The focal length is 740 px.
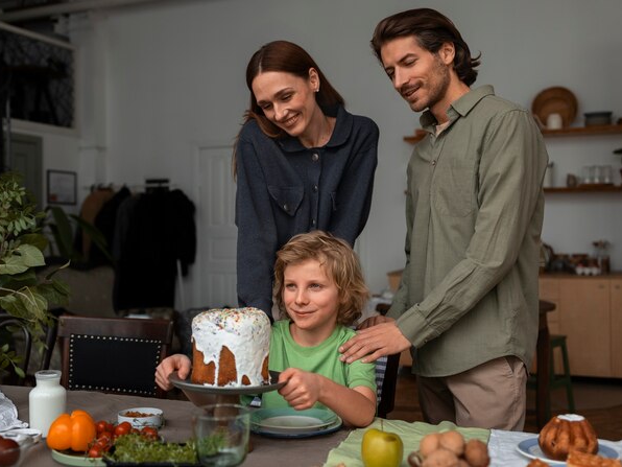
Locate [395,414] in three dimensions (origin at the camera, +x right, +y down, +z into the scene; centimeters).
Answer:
(50, 107, 437)

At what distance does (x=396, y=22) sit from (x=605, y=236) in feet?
15.1

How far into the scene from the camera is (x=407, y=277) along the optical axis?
6.51ft

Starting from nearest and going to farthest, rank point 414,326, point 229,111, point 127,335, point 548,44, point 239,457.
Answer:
point 239,457
point 414,326
point 127,335
point 548,44
point 229,111

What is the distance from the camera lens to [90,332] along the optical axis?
7.39 feet

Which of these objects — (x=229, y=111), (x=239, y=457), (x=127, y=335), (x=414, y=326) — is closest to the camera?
(x=239, y=457)

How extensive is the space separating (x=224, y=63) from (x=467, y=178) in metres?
5.80

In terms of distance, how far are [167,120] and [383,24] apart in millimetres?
5954

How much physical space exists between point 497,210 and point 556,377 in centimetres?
358

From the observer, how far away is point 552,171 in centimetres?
594

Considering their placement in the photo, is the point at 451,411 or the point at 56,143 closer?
the point at 451,411

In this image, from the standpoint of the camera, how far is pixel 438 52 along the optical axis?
5.76 ft

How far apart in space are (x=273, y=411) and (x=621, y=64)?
5097 mm

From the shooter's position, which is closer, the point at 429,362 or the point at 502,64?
the point at 429,362

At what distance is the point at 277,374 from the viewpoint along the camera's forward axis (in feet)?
5.17

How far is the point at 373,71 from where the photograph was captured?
6546mm

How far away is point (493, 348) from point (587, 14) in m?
4.88

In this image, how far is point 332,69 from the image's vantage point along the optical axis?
670 centimetres

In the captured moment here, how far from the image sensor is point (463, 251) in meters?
1.75

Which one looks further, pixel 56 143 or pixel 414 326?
pixel 56 143

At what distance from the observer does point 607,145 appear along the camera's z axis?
5.78 metres

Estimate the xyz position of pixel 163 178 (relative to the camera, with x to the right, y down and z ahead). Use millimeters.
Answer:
(-1486, -557, 7455)

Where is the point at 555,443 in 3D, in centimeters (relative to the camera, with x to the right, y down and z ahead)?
(41, 35, 125)
